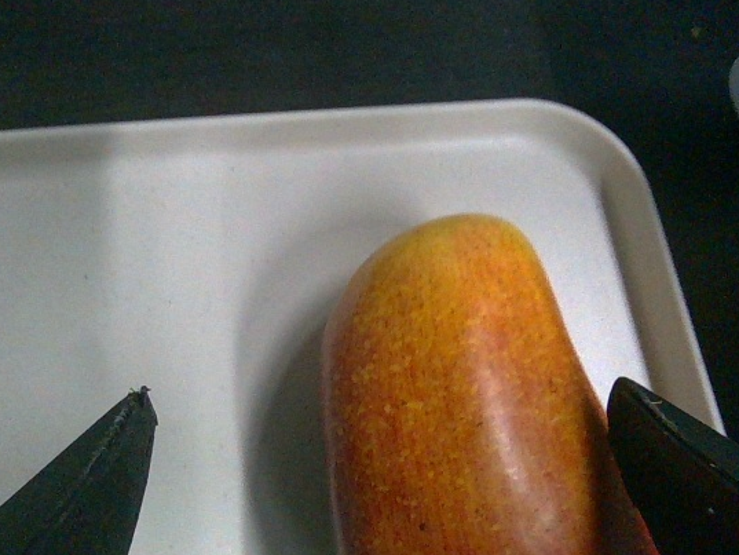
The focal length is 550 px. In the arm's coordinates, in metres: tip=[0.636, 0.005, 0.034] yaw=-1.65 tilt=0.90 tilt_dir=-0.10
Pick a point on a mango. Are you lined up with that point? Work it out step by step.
Mango: pixel (465, 413)
Where the gripper would land if it went straight down: (379, 410)
Offset right in the picture ≈ 0.014 m
Offset up in the picture ≈ -0.002 m
Picture right, in the arm's axes = (cos(yaw), sin(yaw)) = (cos(-1.65), sin(-1.65)) = (-0.079, -0.997)
Picture up, in the arm's axes = (-sin(yaw), cos(yaw)) = (0.997, -0.079)
Move = offset right × picture right + offset up × picture up = 0.014 × (-0.079, -0.997) + (-0.002) × (0.997, -0.079) = (-0.003, -0.014) m
Goal = tip + move = (0.636, 0.005) + (-0.003, -0.014) = (0.633, -0.009) m
Distance to move = √((-0.003)² + (-0.014)²) = 0.014 m
Lined up (within 0.02 m)? 0.014 < 0.02, so yes
